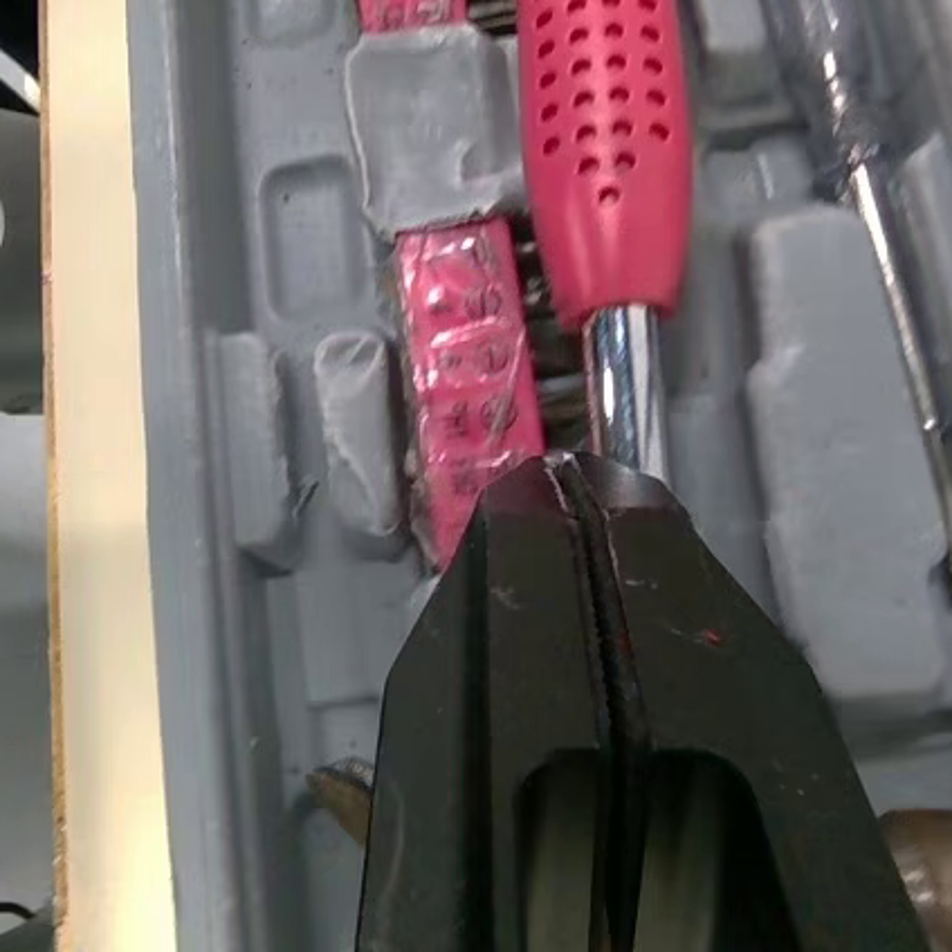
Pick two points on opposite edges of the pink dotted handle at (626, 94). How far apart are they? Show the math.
Actual span ≈ 2.2 cm
Endpoints: (520, 101), (684, 91)
Span in the image = √((684 − 520)² + (101 − 91)²) = 164 px
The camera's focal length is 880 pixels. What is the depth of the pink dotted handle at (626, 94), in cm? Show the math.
Distance = focal length × actual span / span in the image = 880 × 2.2 / 164 = 11.8 cm
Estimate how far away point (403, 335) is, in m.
0.12
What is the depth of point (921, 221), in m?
0.12
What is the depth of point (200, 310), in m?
0.13
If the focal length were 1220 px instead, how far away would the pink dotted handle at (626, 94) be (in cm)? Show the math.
Distance = focal length × actual span / span in the image = 1220 × 2.2 / 164 = 16.4 cm
